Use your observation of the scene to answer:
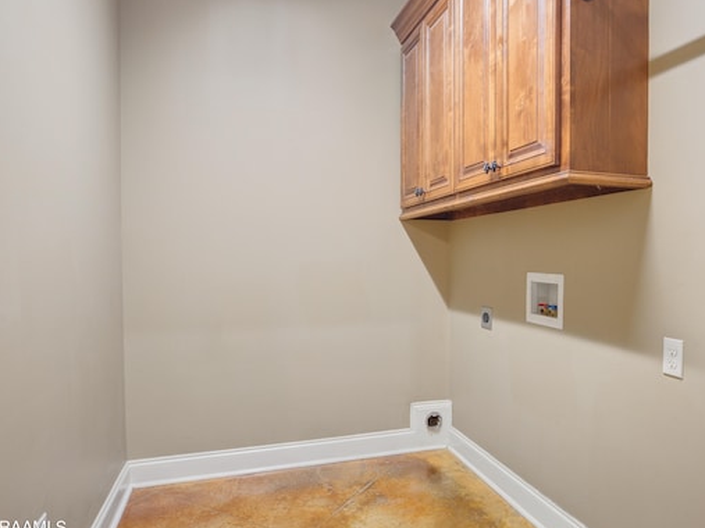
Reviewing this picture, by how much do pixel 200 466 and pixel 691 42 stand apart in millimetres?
2838

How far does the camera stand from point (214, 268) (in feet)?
8.19

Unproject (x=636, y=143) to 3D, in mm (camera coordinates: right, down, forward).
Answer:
(919, -390, 1342)

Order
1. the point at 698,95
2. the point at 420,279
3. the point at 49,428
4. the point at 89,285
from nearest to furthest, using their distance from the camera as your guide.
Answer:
the point at 698,95 → the point at 49,428 → the point at 89,285 → the point at 420,279

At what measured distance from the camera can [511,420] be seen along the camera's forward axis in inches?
83.9

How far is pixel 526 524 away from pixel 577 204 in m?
1.42

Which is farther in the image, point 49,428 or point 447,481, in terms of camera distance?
point 447,481

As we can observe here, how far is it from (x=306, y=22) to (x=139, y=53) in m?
0.91

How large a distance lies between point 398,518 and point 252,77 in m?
2.40

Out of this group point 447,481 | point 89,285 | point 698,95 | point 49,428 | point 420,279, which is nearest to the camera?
point 698,95

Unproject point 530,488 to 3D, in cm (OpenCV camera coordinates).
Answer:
(82, 103, 197)

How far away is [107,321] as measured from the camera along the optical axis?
2128 mm

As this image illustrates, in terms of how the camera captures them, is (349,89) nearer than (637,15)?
No

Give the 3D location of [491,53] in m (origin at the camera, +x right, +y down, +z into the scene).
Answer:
(0.53, -0.80, 1.61)

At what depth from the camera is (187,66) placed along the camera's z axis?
7.96 ft

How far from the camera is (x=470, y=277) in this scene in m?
2.53

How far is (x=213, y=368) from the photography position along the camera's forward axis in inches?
98.9

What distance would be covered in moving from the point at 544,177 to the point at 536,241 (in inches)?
25.4

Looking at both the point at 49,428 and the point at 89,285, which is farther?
the point at 89,285

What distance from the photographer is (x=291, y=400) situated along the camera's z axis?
2.59m

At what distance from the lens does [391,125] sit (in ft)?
8.82

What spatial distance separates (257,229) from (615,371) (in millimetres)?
1892

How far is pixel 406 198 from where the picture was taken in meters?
2.57
